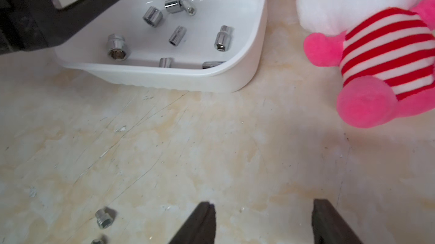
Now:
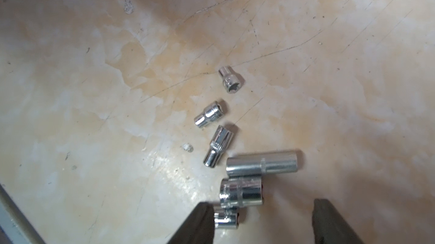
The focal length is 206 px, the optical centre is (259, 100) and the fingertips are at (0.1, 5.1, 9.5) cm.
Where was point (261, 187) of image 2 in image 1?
out of view
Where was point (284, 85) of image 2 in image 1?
[143, 203]
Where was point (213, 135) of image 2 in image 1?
out of view
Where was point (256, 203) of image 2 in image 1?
out of view
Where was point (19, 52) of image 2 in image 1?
out of view
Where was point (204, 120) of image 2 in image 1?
out of view
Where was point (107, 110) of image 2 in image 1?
out of view
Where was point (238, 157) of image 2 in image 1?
out of view
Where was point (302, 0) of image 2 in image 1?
[148, 137]
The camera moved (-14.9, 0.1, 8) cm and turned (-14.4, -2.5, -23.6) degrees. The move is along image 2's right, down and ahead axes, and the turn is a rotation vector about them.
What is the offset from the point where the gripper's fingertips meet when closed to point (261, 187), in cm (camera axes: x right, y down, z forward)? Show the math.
Same point in image 1: out of view, so can't triangulate
Estimated depth ≈ 12.5 cm
Right of the camera ≈ 0.1 cm
Down from the camera ≈ 4.9 cm
Offset = (right, down, depth) - fingertips = (0.1, 4.9, 12.5) - (0.1, 5.1, 9.5) = (0.0, -0.2, 3.0) cm
Between the fingers? no
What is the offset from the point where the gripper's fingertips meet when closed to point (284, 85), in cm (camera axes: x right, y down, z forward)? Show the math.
Same point in image 1: (143, 203)
Lens distortion: small
Corrected for the turn = (143, 203) rotated by (14.4, 2.5, 23.6) degrees = (142, 97)
Disparity in x = 142 - 284 = -142 px
Pixels from centre = 142 - 259 = -117 px
Depth = (focal length · move right - pixels from centre · move ahead) / disparity = (206 · (-14.9) - (-117) · 8) / (-142) = (-3069.4 - (-936)) / (-142) = -2133.4 / (-142) = 15.0 cm
Right of the camera = (x - centre x) · depth / focal length = (284 - 259) · 15.0 / 206 = 1.8 cm
Down from the camera = (y - centre y) · depth / focal length = (85 - 100) · 15.0 / 206 = -1.1 cm
Offset = (right, down, depth) - fingertips = (1.8, -1.1, 15.0) - (0.1, 5.1, 9.5) = (1.7, -6.2, 5.5) cm
Between the fingers? no
